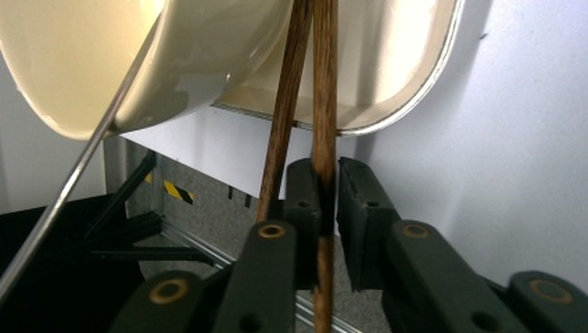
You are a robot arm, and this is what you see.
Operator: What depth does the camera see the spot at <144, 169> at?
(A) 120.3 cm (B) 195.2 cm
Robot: A
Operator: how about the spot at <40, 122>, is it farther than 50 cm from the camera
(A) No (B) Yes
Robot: B
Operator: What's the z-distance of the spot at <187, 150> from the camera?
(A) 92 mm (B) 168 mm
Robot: B
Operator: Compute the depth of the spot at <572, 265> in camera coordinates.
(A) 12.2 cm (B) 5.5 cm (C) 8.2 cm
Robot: C
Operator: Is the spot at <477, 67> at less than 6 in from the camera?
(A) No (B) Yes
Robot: B
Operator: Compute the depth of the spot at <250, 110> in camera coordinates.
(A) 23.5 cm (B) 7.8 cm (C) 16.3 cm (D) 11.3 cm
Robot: D
